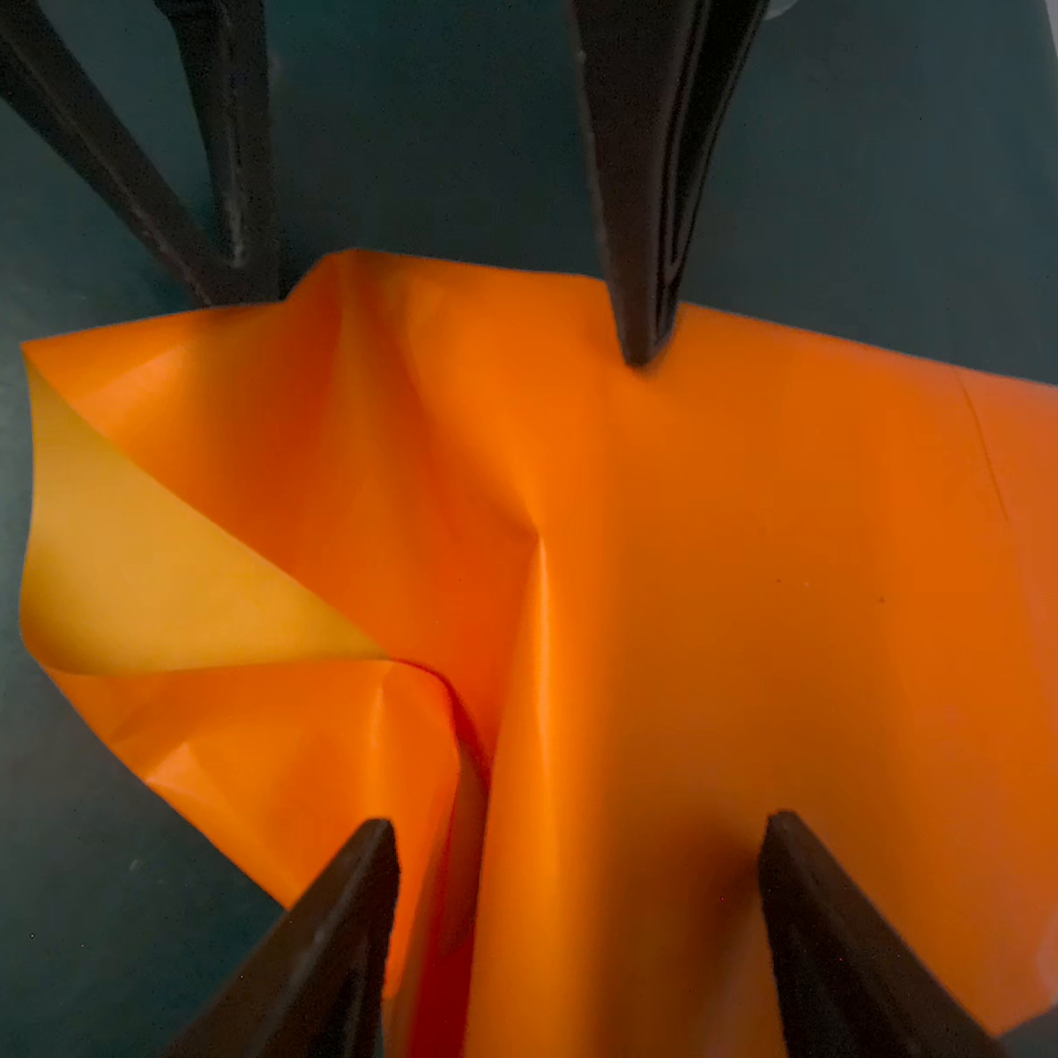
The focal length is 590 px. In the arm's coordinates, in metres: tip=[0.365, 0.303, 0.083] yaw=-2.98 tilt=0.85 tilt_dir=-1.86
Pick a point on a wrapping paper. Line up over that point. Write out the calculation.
Wrapping paper: at (339, 666)
Going straight down, the gripper lands at: (561, 859)
Gap right in the image: about -0.031 m
Gap up in the image: about 0.030 m
Image right, in the arm's axes = (cos(yaw), sin(yaw)) = (cos(-2.98), sin(-2.98)) = (-0.987, -0.161)
Image up, in the arm's axes = (-sin(yaw), cos(yaw)) = (0.161, -0.987)
Move = gap right * image right + gap up * image up = -0.031 * (-0.987, -0.161) + 0.030 * (0.161, -0.987) = (0.035, -0.025) m
New position = tip + move = (0.365, 0.303) + (0.035, -0.025) = (0.400, 0.278) m
Distance to move = sqrt(0.035^2 + (-0.025)^2) = 0.043 m
Lined up before the move (within 0.02 m)? 0.043 >= 0.02, so no
